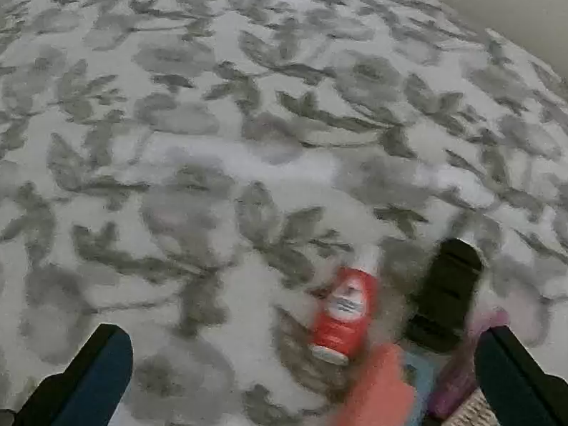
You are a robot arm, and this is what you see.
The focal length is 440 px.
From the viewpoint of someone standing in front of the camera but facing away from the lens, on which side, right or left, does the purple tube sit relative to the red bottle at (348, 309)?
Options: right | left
right
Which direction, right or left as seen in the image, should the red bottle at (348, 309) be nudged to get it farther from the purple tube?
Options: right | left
left
